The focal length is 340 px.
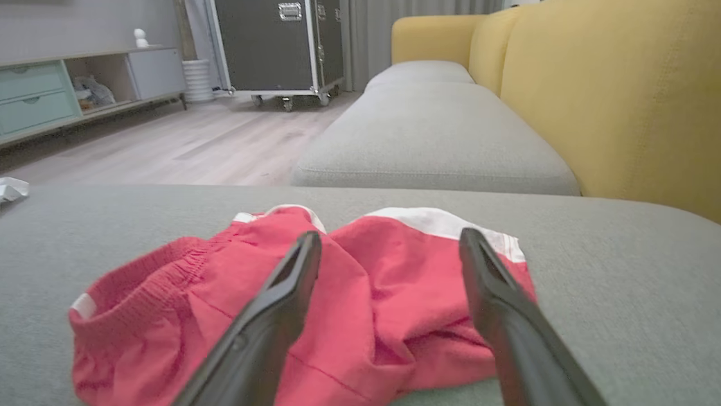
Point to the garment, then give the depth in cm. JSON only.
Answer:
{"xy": [384, 282], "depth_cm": 23.9}

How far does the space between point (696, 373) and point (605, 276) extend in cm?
9.5

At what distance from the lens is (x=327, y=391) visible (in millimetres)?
163

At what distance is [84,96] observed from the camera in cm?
229.3

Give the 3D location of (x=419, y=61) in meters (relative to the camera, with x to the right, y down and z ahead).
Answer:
(0.460, -1.102, 2.661)

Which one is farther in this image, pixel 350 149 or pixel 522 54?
pixel 522 54

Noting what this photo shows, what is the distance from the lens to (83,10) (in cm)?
242.9

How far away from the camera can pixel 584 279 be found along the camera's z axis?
10.53 inches

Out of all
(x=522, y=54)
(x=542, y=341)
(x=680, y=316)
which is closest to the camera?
(x=542, y=341)

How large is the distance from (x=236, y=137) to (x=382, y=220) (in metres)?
2.078

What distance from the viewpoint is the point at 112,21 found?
104.24 inches

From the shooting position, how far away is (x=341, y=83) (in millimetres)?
3614

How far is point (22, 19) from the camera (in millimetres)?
2069

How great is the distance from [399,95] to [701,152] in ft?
2.808

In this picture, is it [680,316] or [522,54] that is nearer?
[680,316]

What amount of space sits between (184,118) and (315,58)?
1.083 metres

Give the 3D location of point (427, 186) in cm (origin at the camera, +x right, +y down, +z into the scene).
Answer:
(12.5, -3.0, 62.7)

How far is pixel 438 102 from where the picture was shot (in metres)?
1.051
